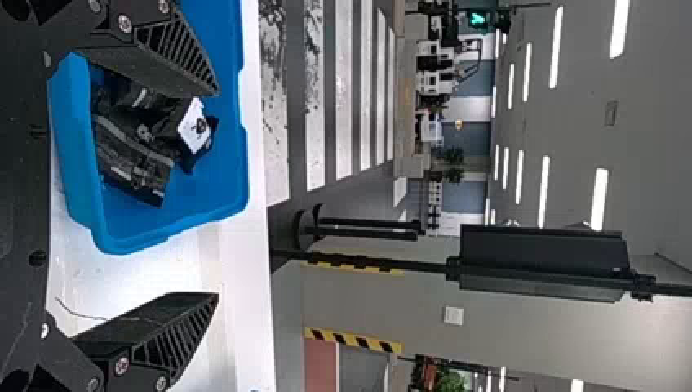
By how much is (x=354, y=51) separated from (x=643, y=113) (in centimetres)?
278.4

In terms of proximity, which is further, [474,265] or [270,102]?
[270,102]

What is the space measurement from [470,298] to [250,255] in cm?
214.6

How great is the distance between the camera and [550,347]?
2.33 meters

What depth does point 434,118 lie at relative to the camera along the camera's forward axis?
31.132 feet

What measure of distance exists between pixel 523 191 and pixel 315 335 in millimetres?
6408

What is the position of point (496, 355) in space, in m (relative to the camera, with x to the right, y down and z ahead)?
(1.049, 1.119, 2.443)

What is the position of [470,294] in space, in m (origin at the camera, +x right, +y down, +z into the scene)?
(0.865, 0.696, 2.446)

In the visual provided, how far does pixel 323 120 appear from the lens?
123.83 inches

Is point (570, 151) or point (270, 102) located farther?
point (570, 151)

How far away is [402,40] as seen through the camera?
6670 mm

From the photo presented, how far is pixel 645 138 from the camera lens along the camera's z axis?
9.988ft

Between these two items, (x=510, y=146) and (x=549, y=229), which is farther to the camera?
(x=510, y=146)

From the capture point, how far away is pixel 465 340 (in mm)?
2493

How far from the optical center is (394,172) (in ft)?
22.83

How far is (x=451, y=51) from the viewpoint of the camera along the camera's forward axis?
9.26 m

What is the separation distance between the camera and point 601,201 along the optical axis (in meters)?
3.79

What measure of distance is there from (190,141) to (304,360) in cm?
292.8

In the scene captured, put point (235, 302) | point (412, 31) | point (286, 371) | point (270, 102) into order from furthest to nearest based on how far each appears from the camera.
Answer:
point (412, 31)
point (286, 371)
point (270, 102)
point (235, 302)

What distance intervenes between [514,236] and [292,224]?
153.1cm

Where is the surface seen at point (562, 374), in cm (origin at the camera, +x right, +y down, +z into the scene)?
(143.8, 120.1, 233.0)

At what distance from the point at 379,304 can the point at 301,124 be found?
1.48m

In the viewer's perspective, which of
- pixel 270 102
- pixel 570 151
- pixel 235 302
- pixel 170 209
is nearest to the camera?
pixel 170 209
